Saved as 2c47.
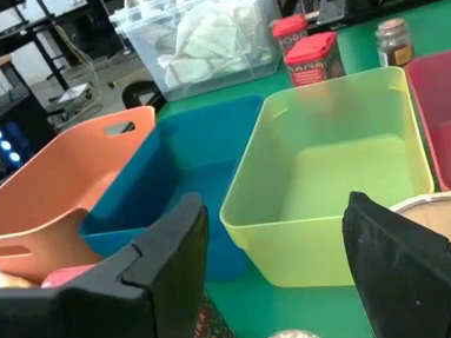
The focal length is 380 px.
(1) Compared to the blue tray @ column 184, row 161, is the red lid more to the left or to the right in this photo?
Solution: right
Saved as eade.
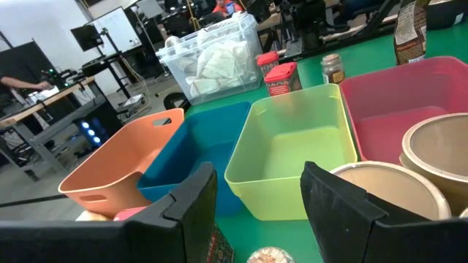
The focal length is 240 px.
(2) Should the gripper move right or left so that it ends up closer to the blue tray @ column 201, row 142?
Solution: left
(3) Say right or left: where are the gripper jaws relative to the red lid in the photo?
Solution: left
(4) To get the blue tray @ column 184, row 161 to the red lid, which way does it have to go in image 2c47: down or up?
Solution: up
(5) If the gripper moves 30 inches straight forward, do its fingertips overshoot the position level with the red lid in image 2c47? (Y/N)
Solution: Y
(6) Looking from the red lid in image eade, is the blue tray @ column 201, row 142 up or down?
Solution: down
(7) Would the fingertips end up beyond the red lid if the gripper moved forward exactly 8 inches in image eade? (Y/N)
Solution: N
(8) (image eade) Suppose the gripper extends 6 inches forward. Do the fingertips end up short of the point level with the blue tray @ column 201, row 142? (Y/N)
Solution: Y
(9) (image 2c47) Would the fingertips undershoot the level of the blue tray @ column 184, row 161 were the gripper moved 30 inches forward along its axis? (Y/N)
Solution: N
